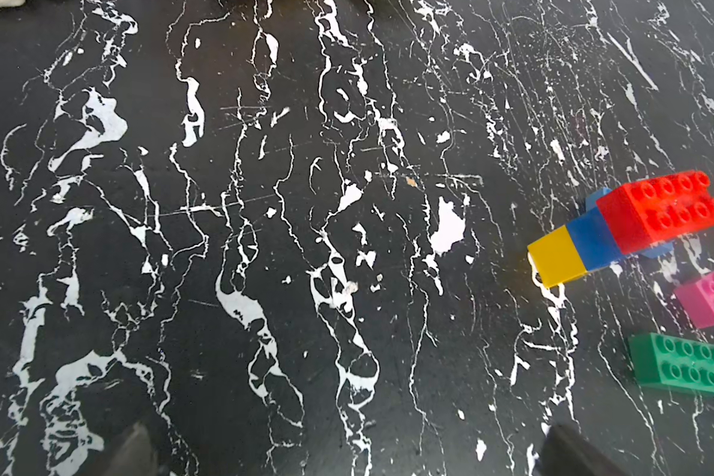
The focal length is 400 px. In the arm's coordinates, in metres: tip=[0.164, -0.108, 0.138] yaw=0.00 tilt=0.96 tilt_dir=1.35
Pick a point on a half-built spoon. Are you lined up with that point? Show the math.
Half-built spoon: pixel (621, 230)
Spot straight below the gripper: (273, 439)
Error right in the image ~ 0.168 m
Error up in the image ~ 0.094 m
Image right, in the arm's axes = (cos(yaw), sin(yaw)) = (cos(0.00), sin(0.00)) = (1.000, 0.000)
Image up, in the arm's axes = (-sin(yaw), cos(yaw)) = (0.000, 1.000)
Move = error right * image right + error up * image up = 0.168 * (1.000, 0.000) + 0.094 * (0.000, 1.000) = (0.168, 0.094) m
Target = tip + move = (0.164, -0.108) + (0.168, 0.094) = (0.332, -0.014) m
Length of the move = sqrt(0.168**2 + 0.094**2) = 0.193 m
Lined up (within 0.02 m)? 0.193 >= 0.02, so no
